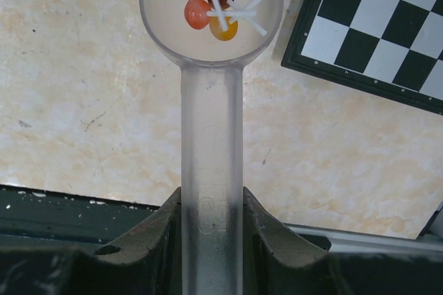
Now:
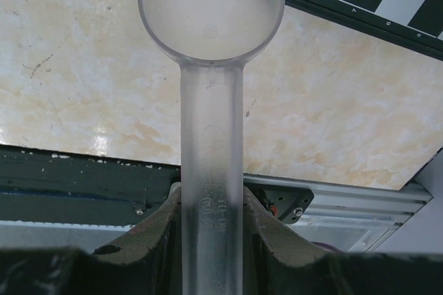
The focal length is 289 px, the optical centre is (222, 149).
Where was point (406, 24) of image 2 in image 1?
[391, 82]
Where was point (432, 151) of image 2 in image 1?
[440, 197]
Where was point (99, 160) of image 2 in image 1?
[131, 207]
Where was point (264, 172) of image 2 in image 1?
[281, 219]
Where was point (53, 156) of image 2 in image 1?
[91, 202]
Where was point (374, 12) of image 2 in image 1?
[363, 73]
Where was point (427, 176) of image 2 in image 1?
[441, 226]
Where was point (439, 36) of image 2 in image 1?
[420, 91]
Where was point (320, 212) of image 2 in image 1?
hidden
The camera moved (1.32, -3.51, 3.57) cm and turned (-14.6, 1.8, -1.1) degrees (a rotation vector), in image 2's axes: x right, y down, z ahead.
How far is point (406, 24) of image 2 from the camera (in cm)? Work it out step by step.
Same point in image 1: (391, 82)
Lens distortion: small
With the camera's turn undone = (391, 82) rotated by (14.6, -1.8, 1.1) degrees = (397, 3)
Parallax in y = 3 − 24 = -21 px
Pixels from centre = 3 − 149 = -146 px
Depth = (focal length × move down − pixels from centre × move ahead) / parallax = (289 × (-3.51) − (-146) × 3.57) / (-21) = (-1014.39 − (-521.22)) / (-21) = -493.17 / (-21) = 23.5 cm
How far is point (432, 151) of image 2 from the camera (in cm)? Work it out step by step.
Same point in image 1: (440, 197)
Lens distortion: small
With the camera's turn undone = (440, 197) rotated by (14.6, -1.8, 1.1) degrees = (424, 127)
Parallax in y = 127 − 151 = -24 px
Pixels from centre = 127 − 149 = -22 px
Depth = (focal length × move down − pixels from centre × move ahead) / parallax = (289 × (-3.51) − (-22) × 3.57) / (-24) = (-1014.39 − (-78.54)) / (-24) = -935.85 / (-24) = 39.0 cm
